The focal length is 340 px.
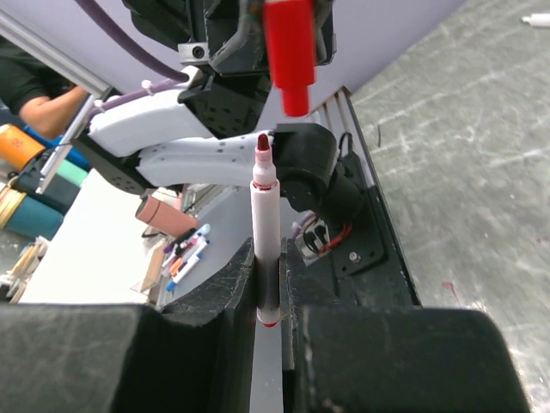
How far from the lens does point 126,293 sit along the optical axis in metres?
2.228

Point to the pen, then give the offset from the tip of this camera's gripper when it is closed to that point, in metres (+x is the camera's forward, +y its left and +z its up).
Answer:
(265, 232), offset (-0.037, 0.000, 0.009)

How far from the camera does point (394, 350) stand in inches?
1.23

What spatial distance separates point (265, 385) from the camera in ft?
1.361

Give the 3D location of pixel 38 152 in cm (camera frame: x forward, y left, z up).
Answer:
(233.5, 170.2, 36.4)

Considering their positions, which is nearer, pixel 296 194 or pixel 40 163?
pixel 296 194

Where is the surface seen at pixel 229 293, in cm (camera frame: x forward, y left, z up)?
(8.6, 1.3, -2.3)

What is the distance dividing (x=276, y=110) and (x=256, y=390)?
49.9cm

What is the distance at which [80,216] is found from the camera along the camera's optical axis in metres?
2.321

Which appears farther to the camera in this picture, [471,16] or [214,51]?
[471,16]

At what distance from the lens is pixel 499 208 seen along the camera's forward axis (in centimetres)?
32.0

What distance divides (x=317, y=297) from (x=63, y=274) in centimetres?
241.6

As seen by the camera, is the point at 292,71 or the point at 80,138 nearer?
the point at 292,71

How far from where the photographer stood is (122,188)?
0.483 meters

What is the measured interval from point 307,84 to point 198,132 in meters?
0.258

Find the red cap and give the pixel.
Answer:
(290, 47)

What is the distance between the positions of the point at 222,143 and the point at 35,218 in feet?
7.492

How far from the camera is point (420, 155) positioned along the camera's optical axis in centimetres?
42.6

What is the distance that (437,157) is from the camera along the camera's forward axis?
0.405 metres
